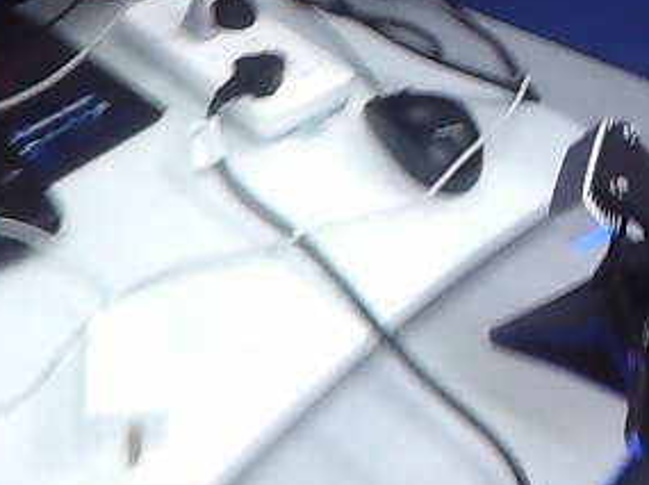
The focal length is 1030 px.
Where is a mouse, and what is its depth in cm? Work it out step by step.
Pixel: (429, 137)
Endpoints: (396, 165), (463, 107)
Apparent size = √((463 - 396)² + (165 - 107)²) = 89 px
Physical size ≈ 6.4 cm
Depth = focal length · physical size / apparent size = 1030 · 6.4 / 89 = 74.1 cm
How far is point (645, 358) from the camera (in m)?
0.472
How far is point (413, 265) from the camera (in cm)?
64.9
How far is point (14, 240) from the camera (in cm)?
63.3
